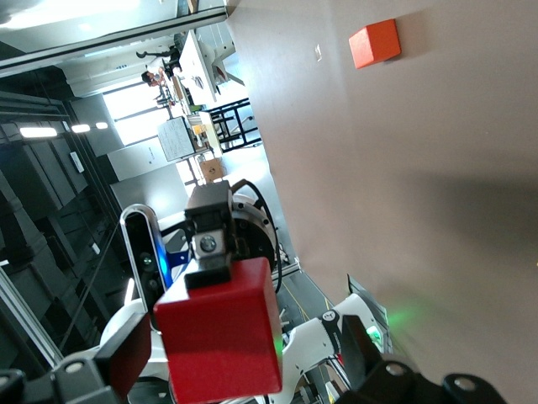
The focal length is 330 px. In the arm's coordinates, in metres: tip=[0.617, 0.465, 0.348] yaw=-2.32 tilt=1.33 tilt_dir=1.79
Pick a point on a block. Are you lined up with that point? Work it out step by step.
Block: pixel (218, 332)
Spot straight below the gripper: (249, 321)
Offset right in the image ≈ -0.001 m
Offset up in the image ≈ 0.000 m
Image right, in the arm's axes = (cos(yaw), sin(yaw)) = (cos(-2.32), sin(-2.32)) = (-0.681, -0.732)
Image up, in the arm's axes = (-sin(yaw), cos(yaw)) = (0.732, -0.681)
Move = offset right × image right + offset up × image up = -0.001 × (-0.681, -0.732) + 0.000 × (0.732, -0.681) = (0.001, 0.001) m
Target = tip + move = (0.617, 0.465) + (0.001, 0.001) = (0.618, 0.466) m
Length of the move = √(0.001² + 0.001²) = 0.001 m
Lined up (within 0.02 m)? 0.001 < 0.02, so yes
